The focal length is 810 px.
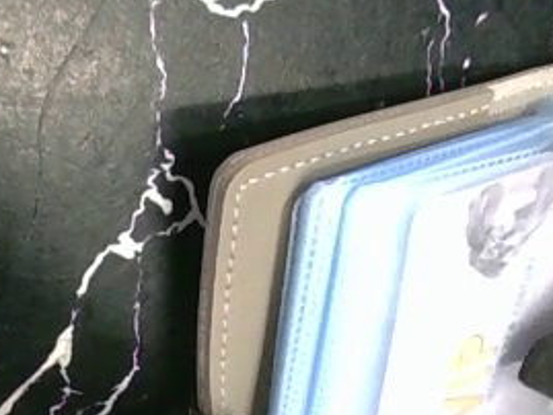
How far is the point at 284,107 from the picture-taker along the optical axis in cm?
12.7

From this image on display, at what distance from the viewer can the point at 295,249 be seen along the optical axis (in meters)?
0.124

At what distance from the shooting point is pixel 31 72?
10.0cm

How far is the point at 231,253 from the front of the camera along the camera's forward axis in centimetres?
11.9

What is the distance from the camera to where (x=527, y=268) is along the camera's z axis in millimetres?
158

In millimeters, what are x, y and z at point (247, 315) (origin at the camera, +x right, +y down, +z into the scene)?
(-5, 17, 127)

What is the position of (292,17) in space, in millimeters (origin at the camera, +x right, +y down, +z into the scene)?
(2, -27, 121)

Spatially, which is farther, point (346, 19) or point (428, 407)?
point (428, 407)

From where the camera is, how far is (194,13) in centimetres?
11.1

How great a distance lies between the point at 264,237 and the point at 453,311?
48mm

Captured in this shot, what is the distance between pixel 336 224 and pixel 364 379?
3.6cm

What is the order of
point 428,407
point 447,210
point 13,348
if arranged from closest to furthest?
1. point 13,348
2. point 447,210
3. point 428,407

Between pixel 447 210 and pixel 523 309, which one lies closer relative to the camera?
pixel 447 210

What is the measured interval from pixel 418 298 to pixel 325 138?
1.50 inches

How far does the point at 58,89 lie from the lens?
4.07 inches

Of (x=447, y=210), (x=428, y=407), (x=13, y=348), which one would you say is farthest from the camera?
(x=428, y=407)

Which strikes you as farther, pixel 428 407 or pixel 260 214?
pixel 428 407

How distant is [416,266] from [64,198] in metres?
0.061

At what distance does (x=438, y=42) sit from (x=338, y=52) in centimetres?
2.1

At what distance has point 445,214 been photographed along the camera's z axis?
0.448 ft

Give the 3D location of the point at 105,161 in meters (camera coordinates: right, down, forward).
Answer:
(-0.024, -0.006, 0.112)

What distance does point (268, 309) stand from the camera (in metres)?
0.129
